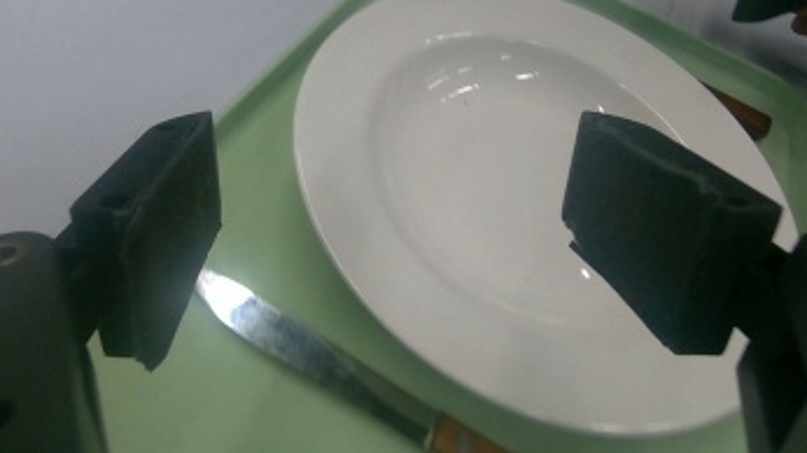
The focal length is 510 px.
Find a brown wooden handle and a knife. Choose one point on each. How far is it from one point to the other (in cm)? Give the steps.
Brown wooden handle: pixel (455, 444), depth ≈ 16.4 cm
Knife: pixel (267, 328), depth ≈ 17.9 cm
Difference across the image ≈ 7.3 cm
Depth difference = 17.9 - 16.4 = 1.5 cm
Distance = √(difference across the image² + depth difference²) = √(7.3² + 1.5²) = 7.5 cm
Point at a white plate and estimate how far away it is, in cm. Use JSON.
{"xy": [455, 78], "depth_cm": 25.5}
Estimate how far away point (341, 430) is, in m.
0.169
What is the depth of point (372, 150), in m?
0.206
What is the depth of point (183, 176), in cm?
9.1
